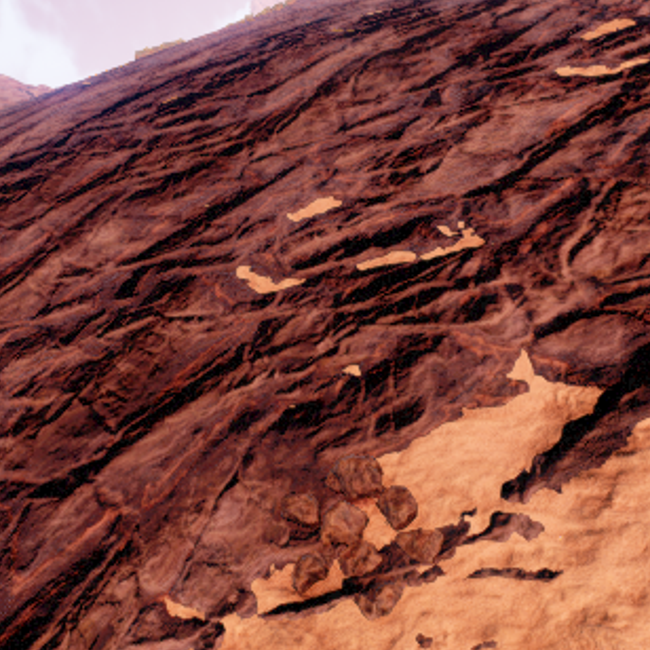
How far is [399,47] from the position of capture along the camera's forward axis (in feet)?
22.7

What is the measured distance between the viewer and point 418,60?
652cm

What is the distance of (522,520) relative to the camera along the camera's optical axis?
7.79 feet

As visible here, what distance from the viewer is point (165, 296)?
479 centimetres

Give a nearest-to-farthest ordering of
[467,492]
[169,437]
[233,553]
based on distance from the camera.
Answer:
[467,492], [233,553], [169,437]

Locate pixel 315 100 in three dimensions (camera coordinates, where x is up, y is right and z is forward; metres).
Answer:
(2.30, -0.10, 6.61)

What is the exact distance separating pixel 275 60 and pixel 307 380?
579 cm

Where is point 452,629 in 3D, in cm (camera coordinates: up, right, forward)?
(-80, 33, 212)

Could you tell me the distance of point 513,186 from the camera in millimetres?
4197

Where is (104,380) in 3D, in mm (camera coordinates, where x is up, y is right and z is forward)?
(-331, -1410, 4293)

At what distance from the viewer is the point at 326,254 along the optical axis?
4.43m

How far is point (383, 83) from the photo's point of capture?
21.0 feet

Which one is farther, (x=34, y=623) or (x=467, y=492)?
(x=34, y=623)

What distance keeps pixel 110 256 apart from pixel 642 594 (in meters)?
4.63

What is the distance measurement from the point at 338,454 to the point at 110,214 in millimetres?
4107

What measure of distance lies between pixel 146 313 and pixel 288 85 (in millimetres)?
3652

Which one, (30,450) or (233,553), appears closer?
(233,553)

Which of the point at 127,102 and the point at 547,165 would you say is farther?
the point at 127,102

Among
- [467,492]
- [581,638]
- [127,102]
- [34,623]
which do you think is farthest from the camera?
[127,102]

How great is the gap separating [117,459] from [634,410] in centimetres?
244

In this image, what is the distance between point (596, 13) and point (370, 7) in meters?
4.12

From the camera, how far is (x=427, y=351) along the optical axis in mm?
3289

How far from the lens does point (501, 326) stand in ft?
10.5
